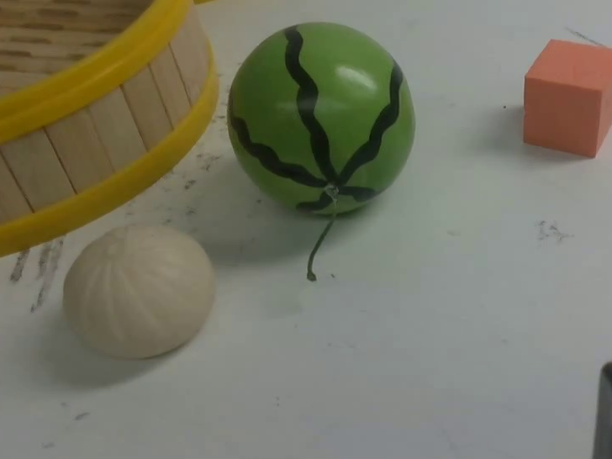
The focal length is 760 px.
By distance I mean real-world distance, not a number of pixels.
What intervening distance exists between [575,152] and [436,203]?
67 millimetres

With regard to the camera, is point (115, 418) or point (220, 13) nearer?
point (115, 418)

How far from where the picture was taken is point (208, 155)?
1.222 ft

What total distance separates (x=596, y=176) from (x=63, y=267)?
226 millimetres

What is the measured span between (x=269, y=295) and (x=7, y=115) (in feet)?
0.395

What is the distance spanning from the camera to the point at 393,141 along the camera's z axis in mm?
290

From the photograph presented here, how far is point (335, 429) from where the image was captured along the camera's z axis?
24.9 centimetres

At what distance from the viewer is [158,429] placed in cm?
26.3

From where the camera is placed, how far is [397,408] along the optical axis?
24.9 centimetres

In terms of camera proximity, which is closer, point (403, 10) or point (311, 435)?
point (311, 435)

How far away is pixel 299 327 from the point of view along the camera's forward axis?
283 millimetres

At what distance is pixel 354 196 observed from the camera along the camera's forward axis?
296mm

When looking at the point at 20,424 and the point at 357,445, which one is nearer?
the point at 357,445

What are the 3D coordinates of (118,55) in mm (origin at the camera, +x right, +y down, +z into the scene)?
(-75, -71, 327)

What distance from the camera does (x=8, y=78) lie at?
0.405m

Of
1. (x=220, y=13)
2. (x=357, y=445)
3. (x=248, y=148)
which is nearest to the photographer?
(x=357, y=445)

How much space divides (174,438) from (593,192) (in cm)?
18.7

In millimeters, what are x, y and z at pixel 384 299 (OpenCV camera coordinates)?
(29, 26, 284)

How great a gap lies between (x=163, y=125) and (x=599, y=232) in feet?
0.649

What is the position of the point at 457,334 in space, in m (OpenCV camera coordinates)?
(0.054, 0.037, 0.266)

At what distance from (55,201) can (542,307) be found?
8.15 inches

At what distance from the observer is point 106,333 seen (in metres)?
0.271

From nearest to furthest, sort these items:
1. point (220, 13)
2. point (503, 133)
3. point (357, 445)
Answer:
point (357, 445) < point (503, 133) < point (220, 13)
